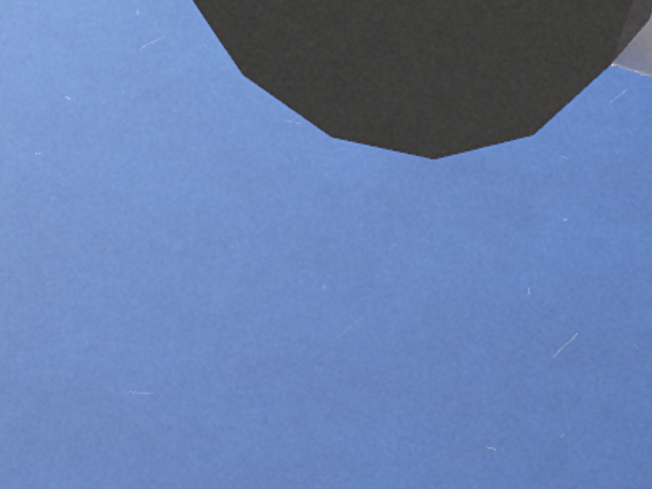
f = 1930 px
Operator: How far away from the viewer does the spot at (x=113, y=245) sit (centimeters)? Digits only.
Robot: 89.3
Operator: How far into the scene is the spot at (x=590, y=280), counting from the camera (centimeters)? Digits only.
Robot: 87.5
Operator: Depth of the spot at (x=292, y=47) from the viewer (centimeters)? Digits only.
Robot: 37.9
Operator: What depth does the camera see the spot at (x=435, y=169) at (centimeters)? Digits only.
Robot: 97.0
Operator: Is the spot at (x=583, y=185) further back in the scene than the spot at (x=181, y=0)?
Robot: No
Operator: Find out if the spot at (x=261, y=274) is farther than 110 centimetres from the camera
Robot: No
